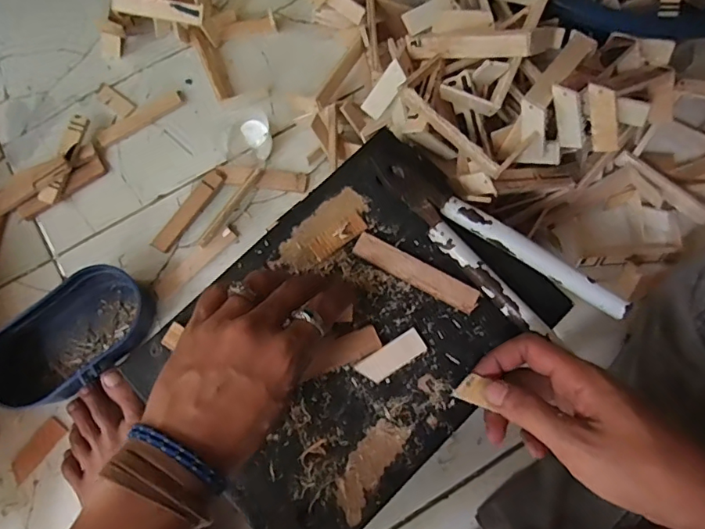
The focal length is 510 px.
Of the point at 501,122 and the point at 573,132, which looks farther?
the point at 501,122

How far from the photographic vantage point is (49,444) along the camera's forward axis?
0.494 meters

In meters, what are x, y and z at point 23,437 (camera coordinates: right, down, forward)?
(-0.318, 0.168, 0.495)

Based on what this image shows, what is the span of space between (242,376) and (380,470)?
0.470ft

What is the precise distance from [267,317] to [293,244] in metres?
0.105

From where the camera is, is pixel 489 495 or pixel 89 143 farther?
pixel 89 143

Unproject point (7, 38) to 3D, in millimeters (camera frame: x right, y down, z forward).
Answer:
(-391, -256, 577)

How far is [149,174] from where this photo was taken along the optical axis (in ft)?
1.793

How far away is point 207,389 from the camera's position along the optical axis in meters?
0.275

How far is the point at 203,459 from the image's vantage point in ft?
0.866

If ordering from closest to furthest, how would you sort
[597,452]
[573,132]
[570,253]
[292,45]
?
[597,452] → [573,132] → [570,253] → [292,45]

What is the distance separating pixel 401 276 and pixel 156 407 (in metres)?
0.192

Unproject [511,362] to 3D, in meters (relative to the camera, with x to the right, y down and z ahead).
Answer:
(0.105, 0.065, 0.340)

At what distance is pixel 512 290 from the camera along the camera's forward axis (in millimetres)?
375

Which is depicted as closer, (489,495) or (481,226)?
(481,226)

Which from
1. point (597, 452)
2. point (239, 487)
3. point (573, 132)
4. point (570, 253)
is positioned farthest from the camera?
point (570, 253)

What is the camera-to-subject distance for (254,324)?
0.292 metres

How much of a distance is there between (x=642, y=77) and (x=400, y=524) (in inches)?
17.41

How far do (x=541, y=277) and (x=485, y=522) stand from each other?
0.237 meters

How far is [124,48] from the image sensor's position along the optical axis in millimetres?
574

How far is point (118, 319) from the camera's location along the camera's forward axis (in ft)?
1.676

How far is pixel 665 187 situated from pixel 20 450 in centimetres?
67.6

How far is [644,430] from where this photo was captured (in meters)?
0.282
